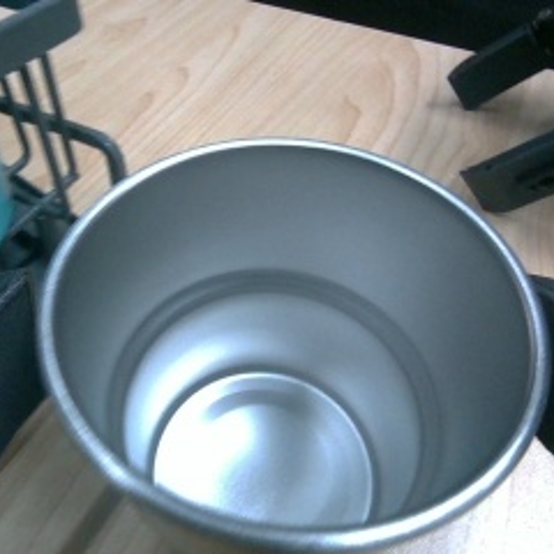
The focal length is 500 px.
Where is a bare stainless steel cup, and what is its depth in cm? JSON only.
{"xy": [294, 340], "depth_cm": 13.5}
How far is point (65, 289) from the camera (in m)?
0.078
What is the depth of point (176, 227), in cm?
11.0
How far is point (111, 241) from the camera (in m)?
0.088
